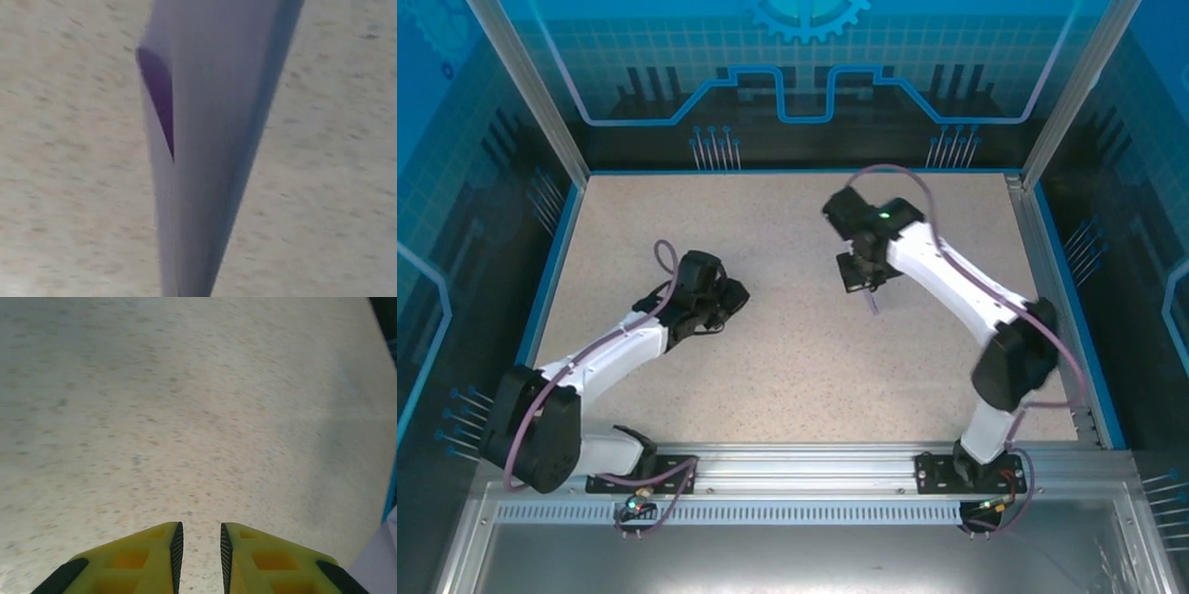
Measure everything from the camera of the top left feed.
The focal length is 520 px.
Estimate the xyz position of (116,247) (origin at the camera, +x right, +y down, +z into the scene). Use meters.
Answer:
(-0.041, 0.049, 0.257)

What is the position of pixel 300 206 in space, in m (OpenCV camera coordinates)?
(0.053, 0.030, 0.271)

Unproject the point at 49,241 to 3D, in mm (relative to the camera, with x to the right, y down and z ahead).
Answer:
(-73, 46, 250)

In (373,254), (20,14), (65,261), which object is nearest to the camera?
(20,14)

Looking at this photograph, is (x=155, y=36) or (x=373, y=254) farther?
(x=373, y=254)

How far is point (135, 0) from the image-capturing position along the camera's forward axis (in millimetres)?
241

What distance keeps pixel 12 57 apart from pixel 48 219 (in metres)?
0.078

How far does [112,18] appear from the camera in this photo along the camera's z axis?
240mm

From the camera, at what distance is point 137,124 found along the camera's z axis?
249 mm

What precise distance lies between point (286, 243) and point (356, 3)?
126mm

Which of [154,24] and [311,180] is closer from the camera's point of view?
[154,24]

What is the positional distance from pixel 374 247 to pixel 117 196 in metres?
0.141

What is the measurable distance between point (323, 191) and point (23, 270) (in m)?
0.157

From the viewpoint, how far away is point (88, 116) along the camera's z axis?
0.245 meters

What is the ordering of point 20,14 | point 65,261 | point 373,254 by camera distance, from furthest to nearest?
point 373,254 > point 65,261 > point 20,14

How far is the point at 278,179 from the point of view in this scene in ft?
0.875

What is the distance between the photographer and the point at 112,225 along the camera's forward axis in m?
0.255

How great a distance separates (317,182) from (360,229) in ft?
0.121

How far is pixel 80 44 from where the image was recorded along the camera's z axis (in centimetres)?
23.9

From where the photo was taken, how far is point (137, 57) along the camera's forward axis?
0.803 feet

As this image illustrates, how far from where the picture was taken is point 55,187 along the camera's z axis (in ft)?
0.809

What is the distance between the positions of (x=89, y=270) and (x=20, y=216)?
0.043 meters

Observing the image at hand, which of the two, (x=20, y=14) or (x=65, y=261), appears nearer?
(x=20, y=14)
